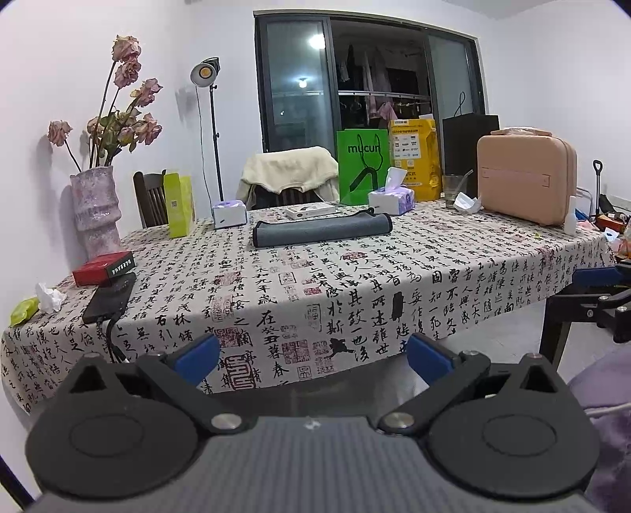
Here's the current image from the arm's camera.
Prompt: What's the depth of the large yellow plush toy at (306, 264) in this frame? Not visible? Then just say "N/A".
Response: N/A

Prompt: What's the depth to the point at (152, 313)?
Response: 0.356 meters

Prompt: At which pixel can you see a flat white box, and how far away, in meters? Not visible? Then just say "N/A".
Response: (310, 211), 0.874 meters

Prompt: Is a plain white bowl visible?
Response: no

Prompt: Where in the image can you see the pink case? Not visible? Then just say "N/A".
Response: (527, 179)

